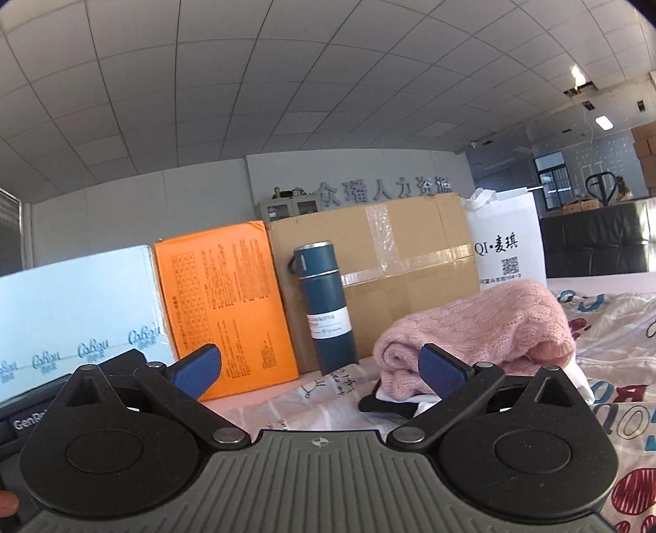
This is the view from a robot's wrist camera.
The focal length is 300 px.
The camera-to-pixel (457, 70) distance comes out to 254cm.
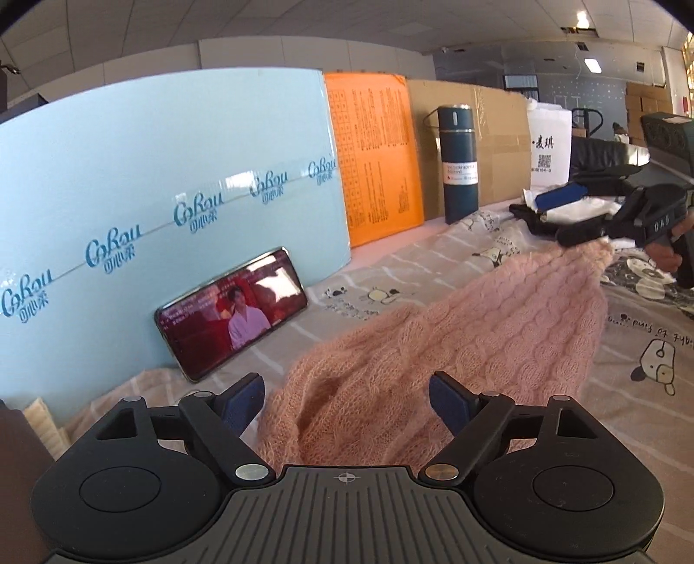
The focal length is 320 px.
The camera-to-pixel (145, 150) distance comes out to 21cm.
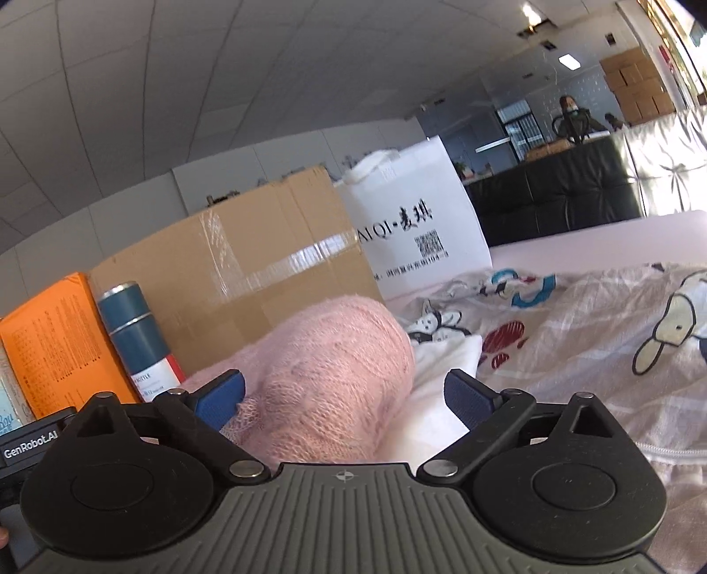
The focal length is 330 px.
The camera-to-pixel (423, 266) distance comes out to 61cm.
